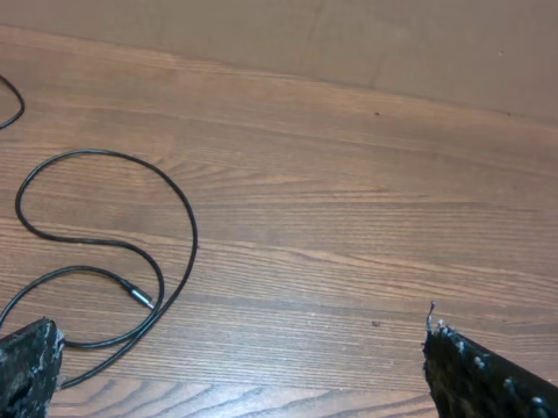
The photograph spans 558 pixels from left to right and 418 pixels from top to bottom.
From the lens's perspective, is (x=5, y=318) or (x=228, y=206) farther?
(x=228, y=206)

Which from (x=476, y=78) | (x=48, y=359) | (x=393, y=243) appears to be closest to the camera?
(x=48, y=359)

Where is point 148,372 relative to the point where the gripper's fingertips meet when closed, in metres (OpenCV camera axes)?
(-0.116, 0.121, 0.253)

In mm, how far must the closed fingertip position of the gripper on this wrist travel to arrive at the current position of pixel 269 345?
319

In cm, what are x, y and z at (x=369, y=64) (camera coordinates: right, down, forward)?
(16.3, -26.4, 70.2)

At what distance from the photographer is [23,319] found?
343 mm

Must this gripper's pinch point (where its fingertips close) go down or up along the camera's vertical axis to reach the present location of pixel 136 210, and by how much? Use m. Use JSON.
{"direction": "up", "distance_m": 0.032}

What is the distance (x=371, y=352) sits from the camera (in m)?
0.421

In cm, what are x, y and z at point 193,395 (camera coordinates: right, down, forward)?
(-8.0, 17.5, 34.7)

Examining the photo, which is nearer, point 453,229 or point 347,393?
point 347,393

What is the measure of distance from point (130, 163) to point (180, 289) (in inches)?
7.63

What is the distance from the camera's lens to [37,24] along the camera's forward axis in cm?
59.7

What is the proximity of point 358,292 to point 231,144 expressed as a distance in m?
0.272

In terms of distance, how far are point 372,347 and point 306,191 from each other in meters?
0.221

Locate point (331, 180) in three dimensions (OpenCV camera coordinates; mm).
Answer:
(76, -42, 563)

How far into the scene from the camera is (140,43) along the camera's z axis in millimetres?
637

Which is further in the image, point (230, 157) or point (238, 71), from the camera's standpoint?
point (238, 71)

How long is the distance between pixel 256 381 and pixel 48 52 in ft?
1.913

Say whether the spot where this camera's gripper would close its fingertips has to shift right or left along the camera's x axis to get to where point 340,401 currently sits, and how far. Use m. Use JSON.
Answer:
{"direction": "right", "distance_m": 0.069}

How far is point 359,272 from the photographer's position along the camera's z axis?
18.88 inches

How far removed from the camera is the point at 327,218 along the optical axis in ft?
1.698

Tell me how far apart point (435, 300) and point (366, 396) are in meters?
0.160

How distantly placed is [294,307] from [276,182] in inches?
7.15

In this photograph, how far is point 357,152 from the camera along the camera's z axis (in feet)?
2.020

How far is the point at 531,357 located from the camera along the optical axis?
1.547ft

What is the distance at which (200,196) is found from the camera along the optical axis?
19.07 inches

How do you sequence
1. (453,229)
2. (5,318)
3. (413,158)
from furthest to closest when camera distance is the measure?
(413,158)
(453,229)
(5,318)
